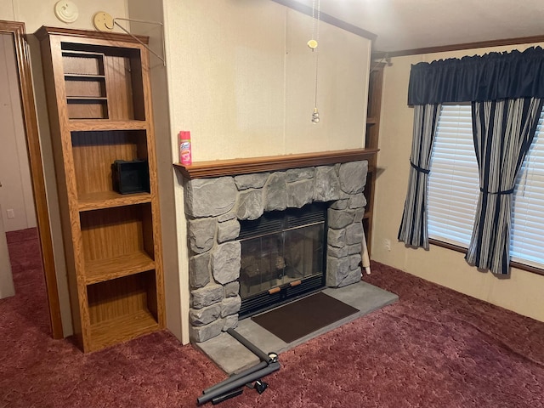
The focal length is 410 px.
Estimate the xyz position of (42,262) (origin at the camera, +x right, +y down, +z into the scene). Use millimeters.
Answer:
(-1522, 387, 2725)

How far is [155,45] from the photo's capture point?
8.02ft

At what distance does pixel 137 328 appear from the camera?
293 cm

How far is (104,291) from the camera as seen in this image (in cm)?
296

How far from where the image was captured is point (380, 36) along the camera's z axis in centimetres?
350

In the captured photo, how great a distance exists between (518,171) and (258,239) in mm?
2042

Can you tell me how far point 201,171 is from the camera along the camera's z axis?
249cm

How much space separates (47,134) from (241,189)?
127 centimetres

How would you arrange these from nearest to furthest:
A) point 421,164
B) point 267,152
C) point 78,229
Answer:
point 78,229
point 267,152
point 421,164

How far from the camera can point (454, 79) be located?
3.33 m

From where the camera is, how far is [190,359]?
2666 millimetres

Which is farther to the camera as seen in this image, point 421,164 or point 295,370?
point 421,164

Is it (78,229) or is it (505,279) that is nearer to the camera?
(78,229)

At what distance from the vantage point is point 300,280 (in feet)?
11.4

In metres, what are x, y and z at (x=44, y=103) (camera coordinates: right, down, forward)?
(-1.40, -0.62, 2.53)

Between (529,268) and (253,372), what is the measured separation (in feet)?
7.51

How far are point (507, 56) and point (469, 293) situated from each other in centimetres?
196

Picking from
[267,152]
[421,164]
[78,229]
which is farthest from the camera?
[421,164]

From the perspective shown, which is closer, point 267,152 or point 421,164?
point 267,152

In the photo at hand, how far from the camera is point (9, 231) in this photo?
5.13 metres

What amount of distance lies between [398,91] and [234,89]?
1890 millimetres

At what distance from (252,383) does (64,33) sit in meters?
2.25

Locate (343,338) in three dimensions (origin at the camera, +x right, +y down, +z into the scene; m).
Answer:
(0.51, 0.96, 2.92)
